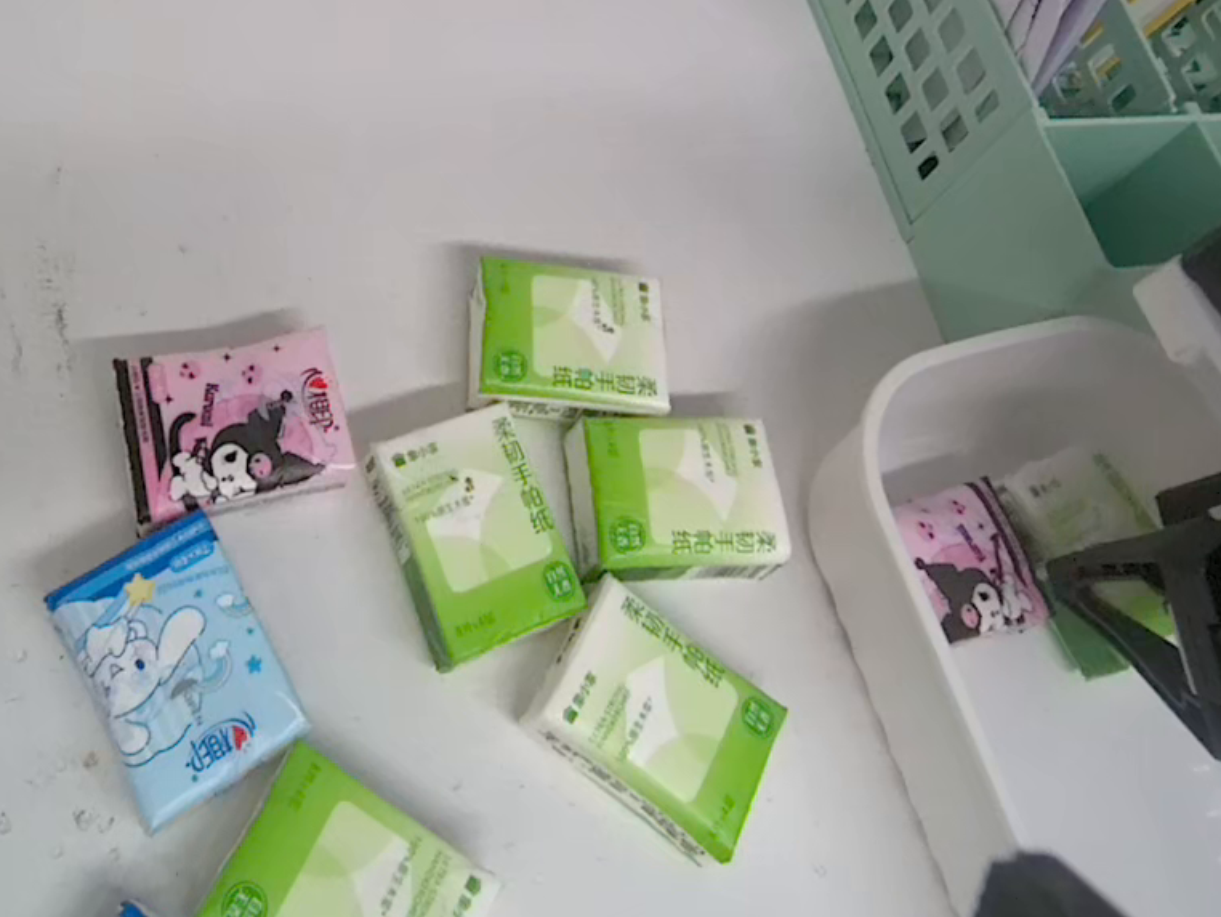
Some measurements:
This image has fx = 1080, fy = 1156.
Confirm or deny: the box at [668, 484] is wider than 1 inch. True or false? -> True.
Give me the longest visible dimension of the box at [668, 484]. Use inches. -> 3.1 inches.
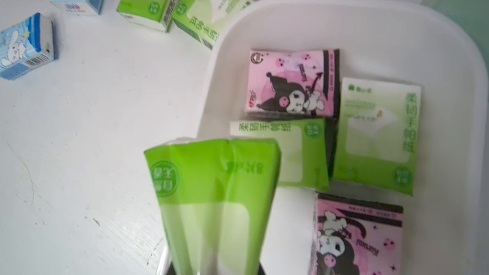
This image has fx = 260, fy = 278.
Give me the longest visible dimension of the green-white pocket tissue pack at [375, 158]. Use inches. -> 2.8 inches.
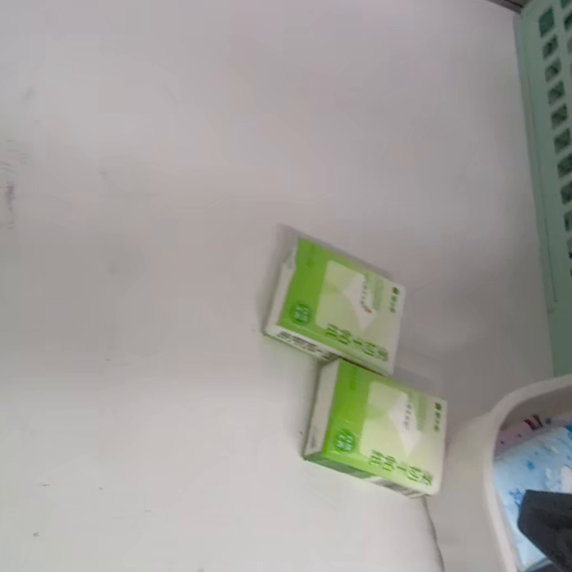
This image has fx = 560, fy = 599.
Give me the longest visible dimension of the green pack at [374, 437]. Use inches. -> 3.1 inches.
